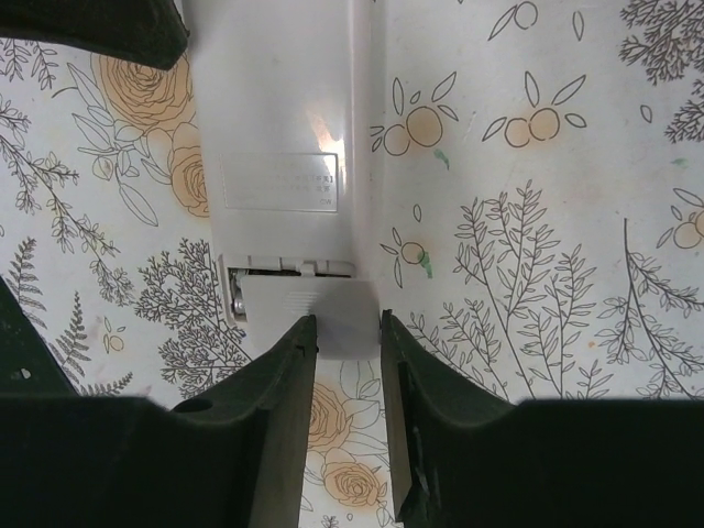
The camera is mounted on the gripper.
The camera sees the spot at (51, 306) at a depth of 7.6 inches.
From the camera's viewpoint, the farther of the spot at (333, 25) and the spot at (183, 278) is the spot at (183, 278).
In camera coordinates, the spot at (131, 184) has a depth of 6.5 inches.
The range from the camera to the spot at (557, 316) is 6.0 inches.
